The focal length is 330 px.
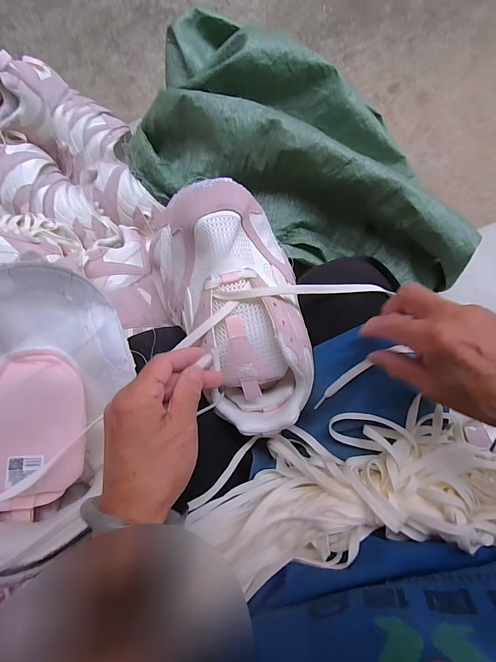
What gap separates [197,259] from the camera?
1.050 ft

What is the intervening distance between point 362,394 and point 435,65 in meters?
1.038

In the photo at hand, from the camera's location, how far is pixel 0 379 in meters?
0.274

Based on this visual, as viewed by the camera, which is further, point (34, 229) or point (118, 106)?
point (118, 106)

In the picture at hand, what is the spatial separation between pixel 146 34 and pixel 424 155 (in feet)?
2.724

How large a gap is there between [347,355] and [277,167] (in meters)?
0.445

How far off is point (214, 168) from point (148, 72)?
528mm

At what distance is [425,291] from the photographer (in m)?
0.234

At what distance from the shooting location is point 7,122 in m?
0.656

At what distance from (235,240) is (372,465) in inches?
9.65

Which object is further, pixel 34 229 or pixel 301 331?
pixel 34 229

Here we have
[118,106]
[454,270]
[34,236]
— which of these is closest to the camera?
[34,236]

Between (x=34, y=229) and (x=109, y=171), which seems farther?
(x=109, y=171)

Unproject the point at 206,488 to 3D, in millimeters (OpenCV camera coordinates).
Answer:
(-39, 150, 314)

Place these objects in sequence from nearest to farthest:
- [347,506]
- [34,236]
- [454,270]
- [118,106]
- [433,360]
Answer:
[433,360] → [347,506] → [34,236] → [454,270] → [118,106]

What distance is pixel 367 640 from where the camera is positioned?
0.205 metres

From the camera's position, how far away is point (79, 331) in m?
0.293

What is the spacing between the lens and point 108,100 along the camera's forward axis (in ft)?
2.908

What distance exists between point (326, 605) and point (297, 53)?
2.557ft

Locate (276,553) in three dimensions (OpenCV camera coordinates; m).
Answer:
(0.026, 0.201, 0.294)

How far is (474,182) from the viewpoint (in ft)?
2.643

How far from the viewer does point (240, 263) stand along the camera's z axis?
30.5 centimetres

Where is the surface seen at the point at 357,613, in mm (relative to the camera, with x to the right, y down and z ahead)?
(76, 193, 221)
